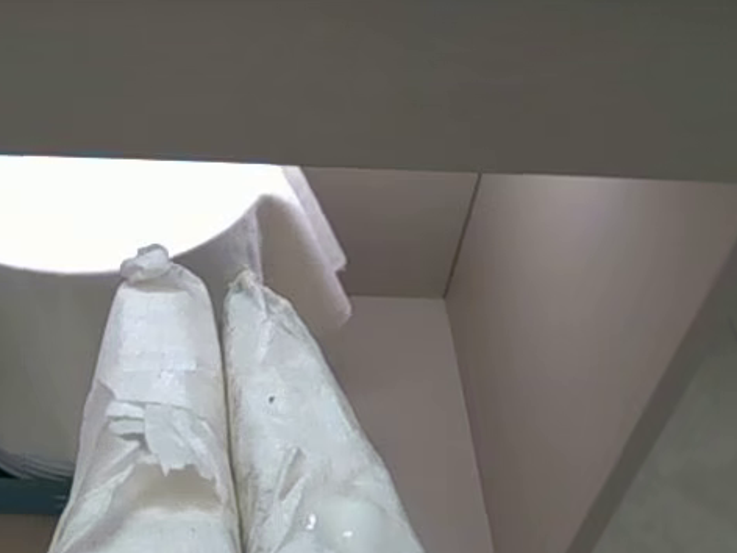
### Say which is nearer to the lens: the spot at pixel (597, 314) or the spot at pixel (673, 260).
the spot at pixel (673, 260)

### Any idea how far the spot at pixel (673, 260) is from the spot at pixel (288, 244), in inches? A rough figure will do.
Estimated: 9 inches.

### Depth-wise, the spot at pixel (288, 244) or the spot at pixel (5, 238): which comes first?
The spot at pixel (5, 238), by the look of it.

### please estimate depth for the spot at pixel (640, 85)
Give it in inches. A rough figure will do.
17 inches, roughly.

### Tell me how far into the scene the spot at pixel (623, 375) sits, measured from the camera. Give it in inches. A rough figure will do.
Estimated at 23 inches.

### The spot at pixel (308, 244) — depth, in inches? A rough figure will do.
The camera is 27 inches from the spot at pixel (308, 244).

### Measure the straight-line distance from the spot at pixel (640, 85) to the spot at pixel (623, 375). Give it in inches. A rough figure will do.
Just about 8 inches.

